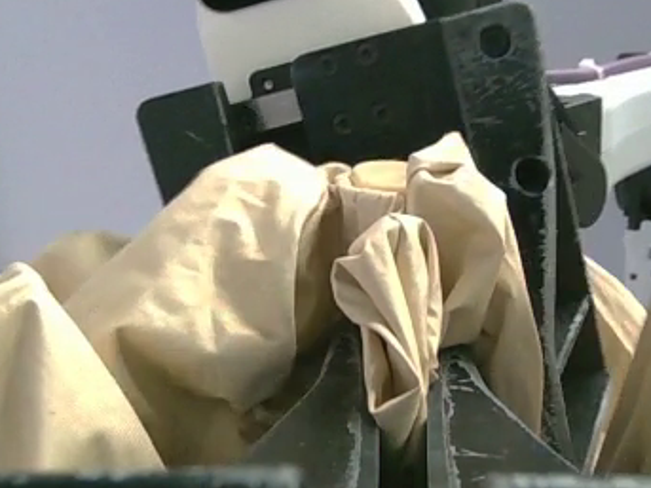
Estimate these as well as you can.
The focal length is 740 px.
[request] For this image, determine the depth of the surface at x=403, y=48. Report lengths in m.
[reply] around 0.178 meters
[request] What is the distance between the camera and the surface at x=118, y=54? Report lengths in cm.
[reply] around 87.6 centimeters
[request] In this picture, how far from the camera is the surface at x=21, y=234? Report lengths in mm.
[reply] around 974 millimeters
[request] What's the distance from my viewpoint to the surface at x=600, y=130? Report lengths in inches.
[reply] around 12.1 inches
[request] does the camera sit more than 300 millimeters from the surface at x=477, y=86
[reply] no
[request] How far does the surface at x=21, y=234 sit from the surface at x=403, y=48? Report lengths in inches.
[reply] around 35.0 inches
